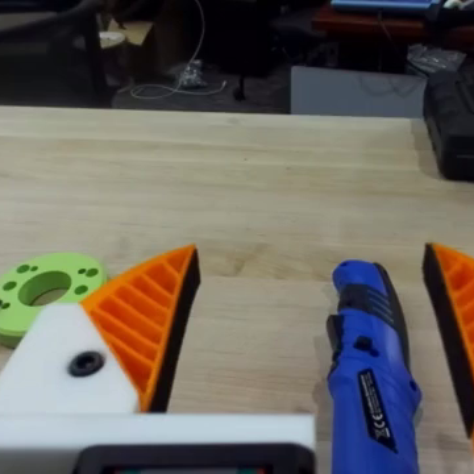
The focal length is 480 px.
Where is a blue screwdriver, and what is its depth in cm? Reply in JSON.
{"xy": [371, 362], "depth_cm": 29.2}
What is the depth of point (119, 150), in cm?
57.8
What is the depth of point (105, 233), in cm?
45.4
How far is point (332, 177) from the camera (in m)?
0.527
